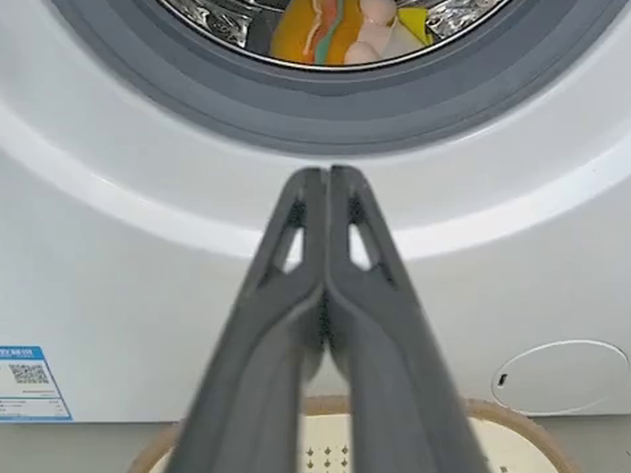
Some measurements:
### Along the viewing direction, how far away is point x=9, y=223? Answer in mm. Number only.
429

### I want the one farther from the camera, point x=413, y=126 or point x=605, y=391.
point x=605, y=391

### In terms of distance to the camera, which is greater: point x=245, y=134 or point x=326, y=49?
point x=326, y=49

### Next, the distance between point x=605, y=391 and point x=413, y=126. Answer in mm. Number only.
332

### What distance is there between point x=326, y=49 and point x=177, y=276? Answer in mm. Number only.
208

